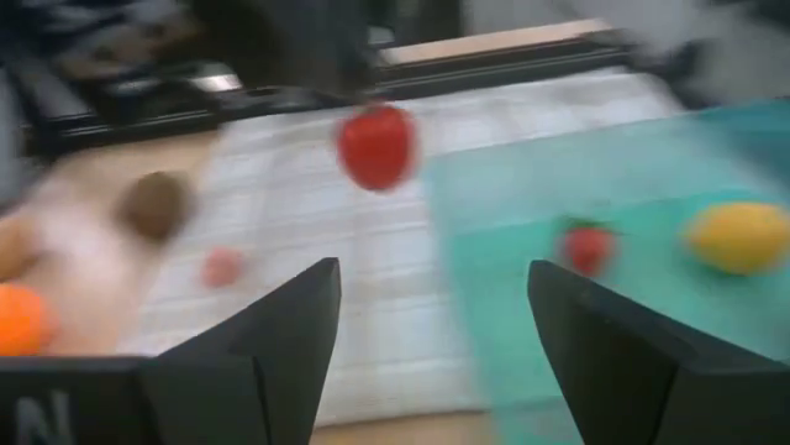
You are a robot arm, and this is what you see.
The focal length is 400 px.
end effector move to the red cherry near x=377, y=155 (L/R, U/D, F/B):
0.6 in to the left, 1.3 in up and 0.6 in forward
pre-approach end effector alignment for the orange fruit near x=26, y=328:
10.2 in to the left and 4.2 in down
the orange fruit near x=26, y=328 depth estimate:
10.6 in
the yellow lemon near x=738, y=230 side-to-side offset from the gripper axis:
7.5 in to the right
